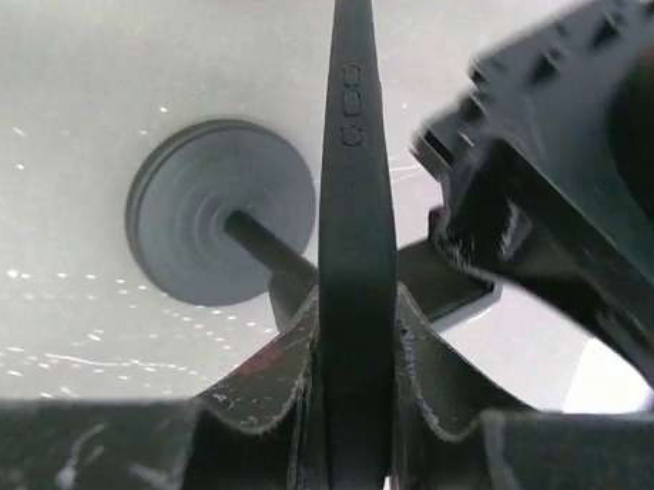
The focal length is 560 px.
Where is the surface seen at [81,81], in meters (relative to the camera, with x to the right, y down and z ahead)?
(-0.119, -0.080, 0.279)

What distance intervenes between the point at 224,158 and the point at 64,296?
0.112 m

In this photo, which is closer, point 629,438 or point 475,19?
point 629,438

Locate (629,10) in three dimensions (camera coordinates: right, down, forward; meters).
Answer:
(0.067, -0.052, 0.115)

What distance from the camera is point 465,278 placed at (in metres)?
0.187

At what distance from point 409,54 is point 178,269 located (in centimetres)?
20.2

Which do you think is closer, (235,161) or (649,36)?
(649,36)

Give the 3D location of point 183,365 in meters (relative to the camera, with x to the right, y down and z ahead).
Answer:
(-0.089, 0.075, 0.362)

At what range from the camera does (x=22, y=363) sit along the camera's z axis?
0.313m

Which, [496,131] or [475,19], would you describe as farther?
[475,19]

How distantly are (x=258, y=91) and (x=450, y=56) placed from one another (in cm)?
14.7

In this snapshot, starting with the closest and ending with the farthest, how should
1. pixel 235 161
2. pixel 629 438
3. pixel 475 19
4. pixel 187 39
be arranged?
1. pixel 629 438
2. pixel 187 39
3. pixel 235 161
4. pixel 475 19

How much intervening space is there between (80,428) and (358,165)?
7.8 cm

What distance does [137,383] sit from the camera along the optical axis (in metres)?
0.351

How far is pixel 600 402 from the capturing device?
63.2cm

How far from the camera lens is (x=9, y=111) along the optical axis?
0.269 m

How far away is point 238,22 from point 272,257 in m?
0.130

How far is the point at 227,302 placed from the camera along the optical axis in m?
0.351

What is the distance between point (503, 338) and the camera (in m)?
0.529

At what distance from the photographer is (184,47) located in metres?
0.296

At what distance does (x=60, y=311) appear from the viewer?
313mm

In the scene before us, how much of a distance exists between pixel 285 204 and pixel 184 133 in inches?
2.91

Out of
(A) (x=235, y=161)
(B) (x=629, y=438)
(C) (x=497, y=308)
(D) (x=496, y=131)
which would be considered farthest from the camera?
(C) (x=497, y=308)
